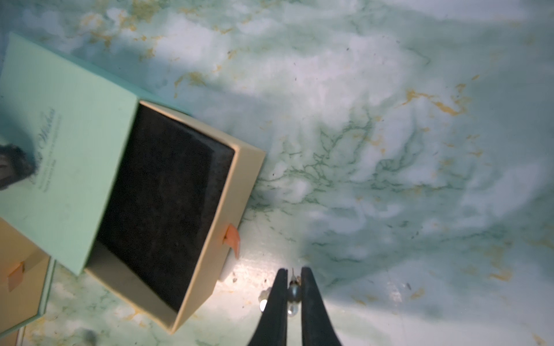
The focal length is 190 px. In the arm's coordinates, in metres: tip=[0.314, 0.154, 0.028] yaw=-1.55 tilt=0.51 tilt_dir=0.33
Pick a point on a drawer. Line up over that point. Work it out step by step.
Drawer: at (240, 179)
Going straight down, the gripper lands at: (293, 265)
Offset right in the image ≈ -0.022 m
Offset up in the image ≈ 0.046 m
Image right, in the arm's axes = (cos(yaw), sin(yaw)) = (cos(-1.55), sin(-1.55)) = (0.021, -1.000)
Image up, in the arm's axes = (-sin(yaw), cos(yaw)) = (1.000, 0.021)
Move = offset right × image right + offset up × image up = -0.022 × (0.021, -1.000) + 0.046 × (1.000, 0.021) = (0.046, 0.023) m
New position = tip + move = (0.314, 0.154) + (0.046, 0.023) = (0.360, 0.177) m
Distance to move = √(0.046² + 0.023²) = 0.051 m
Lined up to begin with (within 0.02 m)? 0.051 ≥ 0.02, so no
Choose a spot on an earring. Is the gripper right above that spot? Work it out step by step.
Earring: at (293, 291)
Going straight down, the gripper lands at: (293, 265)
Offset right in the image ≈ 0.004 m
Offset up in the image ≈ 0.004 m
Image right, in the arm's axes = (cos(yaw), sin(yaw)) = (cos(-1.55), sin(-1.55)) = (0.021, -1.000)
Image up, in the arm's axes = (-sin(yaw), cos(yaw)) = (1.000, 0.021)
Move = offset right × image right + offset up × image up = 0.004 × (0.021, -1.000) + 0.004 × (1.000, 0.021) = (0.004, -0.004) m
New position = tip + move = (0.314, 0.154) + (0.004, -0.004) = (0.318, 0.150) m
Distance to move = √(0.004² + (-0.004)²) = 0.006 m
Lined up (within 0.02 m)? 0.006 < 0.02, so yes
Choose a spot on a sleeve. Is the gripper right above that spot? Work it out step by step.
Sleeve: at (68, 143)
Going straight down, the gripper lands at: (293, 265)
Offset right in the image ≈ -0.110 m
Offset up in the image ≈ 0.062 m
Image right, in the arm's axes = (cos(yaw), sin(yaw)) = (cos(-1.55), sin(-1.55)) = (0.021, -1.000)
Image up, in the arm's axes = (-sin(yaw), cos(yaw)) = (1.000, 0.021)
Move = offset right × image right + offset up × image up = -0.110 × (0.021, -1.000) + 0.062 × (1.000, 0.021) = (0.060, 0.111) m
New position = tip + move = (0.314, 0.154) + (0.060, 0.111) = (0.374, 0.265) m
Distance to move = √(0.060² + 0.111²) = 0.126 m
Lined up (within 0.02 m)? 0.126 ≥ 0.02, so no
